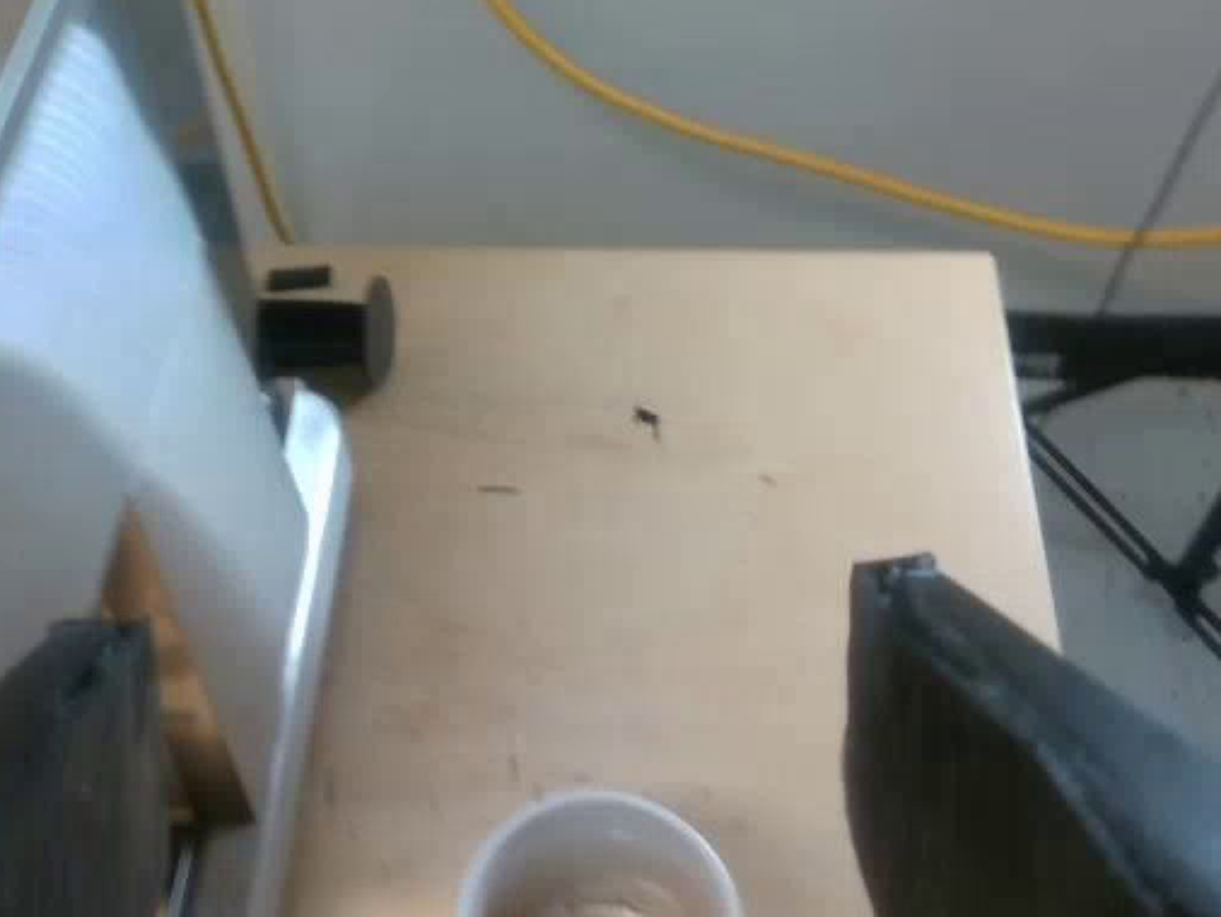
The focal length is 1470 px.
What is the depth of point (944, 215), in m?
1.23
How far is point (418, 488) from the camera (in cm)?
63.5
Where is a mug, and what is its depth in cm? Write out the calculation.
Location: (602, 862)
Endpoints: (478, 854), (717, 854)
Span in pixels = 717 - 478 = 239 px
Physical span ≈ 7.0 cm
Depth = focal length × physical span / span in pixels = 1470 × 7.0 / 239 = 43.1 cm
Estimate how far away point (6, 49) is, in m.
0.32
